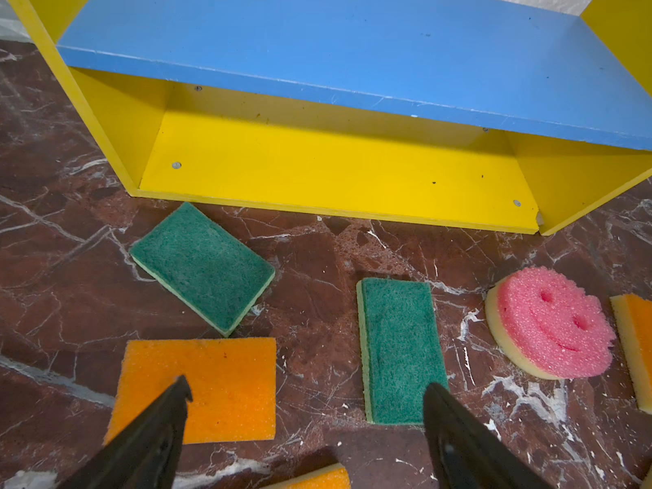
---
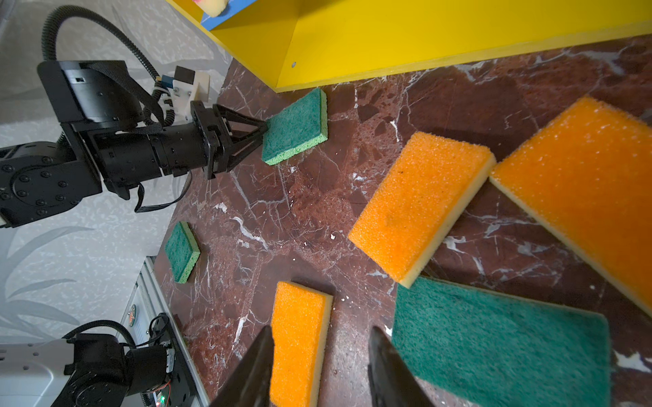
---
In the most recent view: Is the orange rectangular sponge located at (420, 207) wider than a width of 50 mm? yep
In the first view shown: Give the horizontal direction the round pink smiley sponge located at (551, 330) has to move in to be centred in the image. left
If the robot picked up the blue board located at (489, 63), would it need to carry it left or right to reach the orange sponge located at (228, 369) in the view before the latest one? left
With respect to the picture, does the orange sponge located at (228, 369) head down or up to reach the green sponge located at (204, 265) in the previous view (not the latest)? up
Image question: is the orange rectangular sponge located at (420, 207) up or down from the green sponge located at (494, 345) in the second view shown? up
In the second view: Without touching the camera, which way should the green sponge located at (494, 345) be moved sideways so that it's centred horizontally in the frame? left
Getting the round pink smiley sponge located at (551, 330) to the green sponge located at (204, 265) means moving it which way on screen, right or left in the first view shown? left
